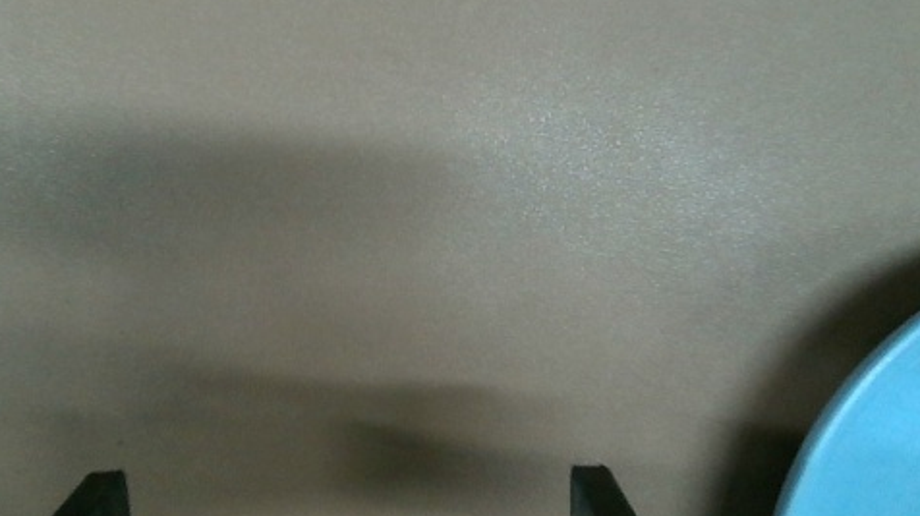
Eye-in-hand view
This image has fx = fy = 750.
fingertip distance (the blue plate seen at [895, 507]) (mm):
145
